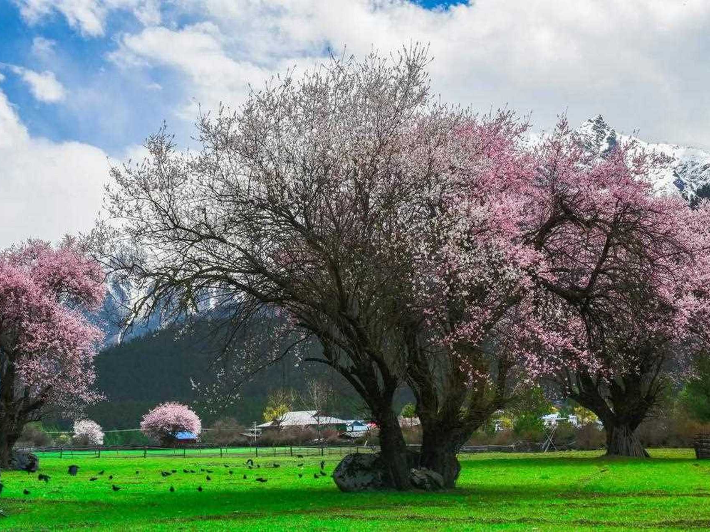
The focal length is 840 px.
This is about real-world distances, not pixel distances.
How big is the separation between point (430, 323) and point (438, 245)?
201 centimetres

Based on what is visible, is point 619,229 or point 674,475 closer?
point 619,229

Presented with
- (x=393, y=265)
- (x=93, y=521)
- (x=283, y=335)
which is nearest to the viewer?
(x=93, y=521)

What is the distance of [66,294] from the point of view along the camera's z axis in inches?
1752

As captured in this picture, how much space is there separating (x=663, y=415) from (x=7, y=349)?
154 feet

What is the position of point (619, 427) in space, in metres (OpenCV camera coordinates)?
(14.31, 8.73, 45.74)

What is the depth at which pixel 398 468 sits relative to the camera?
22.1 meters

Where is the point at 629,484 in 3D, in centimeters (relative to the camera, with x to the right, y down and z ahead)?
(804, 643, 2480)

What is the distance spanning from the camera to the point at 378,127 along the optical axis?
70.5 ft

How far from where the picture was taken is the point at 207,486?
27.4 meters

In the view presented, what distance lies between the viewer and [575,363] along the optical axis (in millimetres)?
25068

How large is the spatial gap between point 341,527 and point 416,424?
6412 centimetres

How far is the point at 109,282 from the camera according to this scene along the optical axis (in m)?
30.9

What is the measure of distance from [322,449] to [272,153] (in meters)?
43.5

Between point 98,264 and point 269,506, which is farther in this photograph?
point 98,264

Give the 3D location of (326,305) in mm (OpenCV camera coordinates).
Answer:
(-702, 968, 20363)

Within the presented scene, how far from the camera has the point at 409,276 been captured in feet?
67.0

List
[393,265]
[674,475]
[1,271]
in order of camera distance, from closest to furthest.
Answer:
1. [393,265]
2. [674,475]
3. [1,271]

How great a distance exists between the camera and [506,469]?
36135 mm

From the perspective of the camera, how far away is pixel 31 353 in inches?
1639

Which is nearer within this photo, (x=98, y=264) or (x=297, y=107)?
(x=297, y=107)

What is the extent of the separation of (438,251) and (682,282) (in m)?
15.6

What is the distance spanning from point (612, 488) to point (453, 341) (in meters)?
6.86
